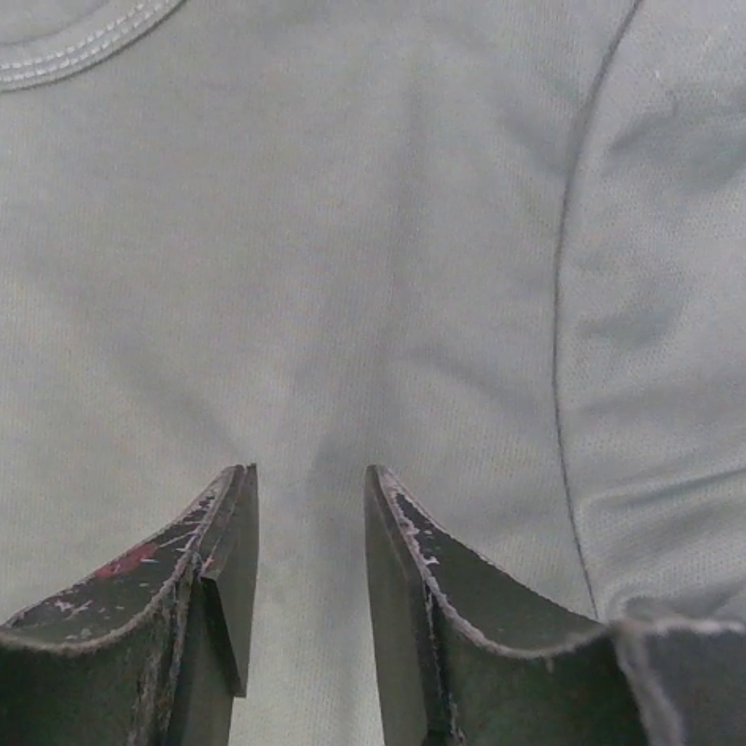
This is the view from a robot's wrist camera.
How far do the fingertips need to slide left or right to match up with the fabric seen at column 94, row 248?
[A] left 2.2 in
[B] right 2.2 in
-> A
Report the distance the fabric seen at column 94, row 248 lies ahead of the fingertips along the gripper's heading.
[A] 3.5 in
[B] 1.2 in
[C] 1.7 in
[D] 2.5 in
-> D
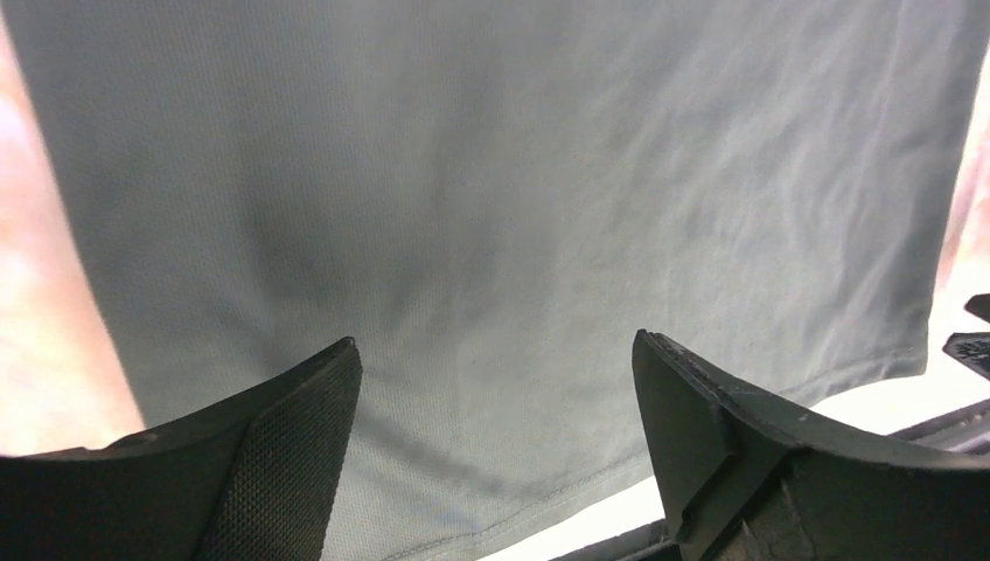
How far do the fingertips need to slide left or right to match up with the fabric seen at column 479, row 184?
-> Left 0.3 in.
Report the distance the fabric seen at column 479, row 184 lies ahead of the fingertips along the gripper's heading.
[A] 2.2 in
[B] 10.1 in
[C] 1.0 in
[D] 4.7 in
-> A
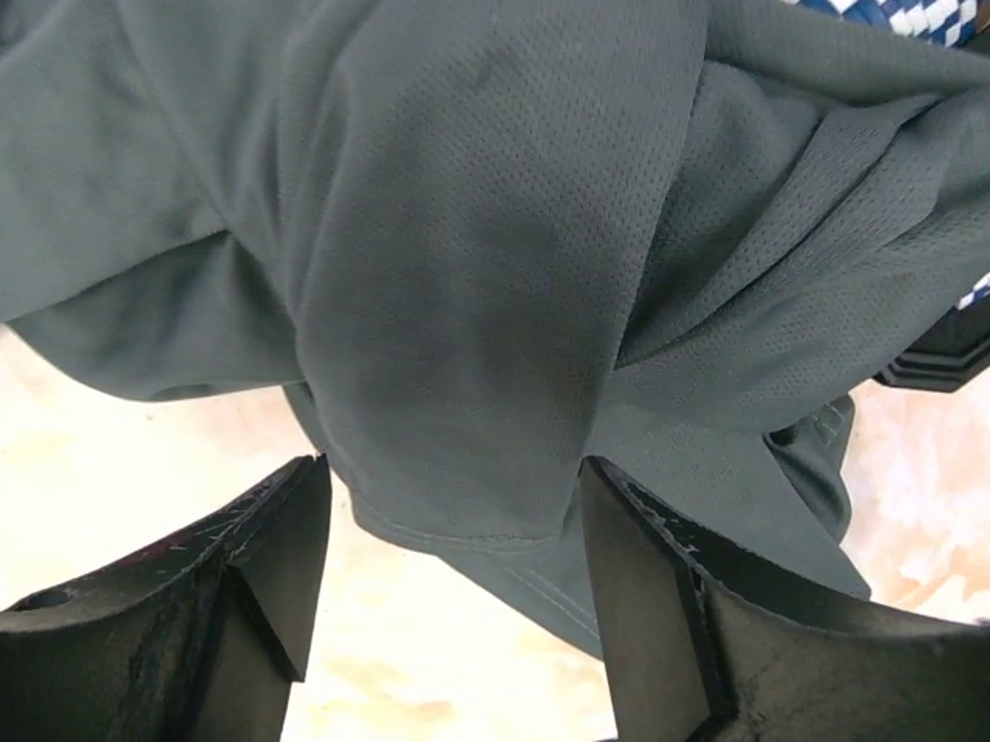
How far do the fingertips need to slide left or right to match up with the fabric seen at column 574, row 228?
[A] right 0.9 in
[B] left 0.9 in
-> A
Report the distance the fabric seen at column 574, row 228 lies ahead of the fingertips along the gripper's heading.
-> 0.5 in.
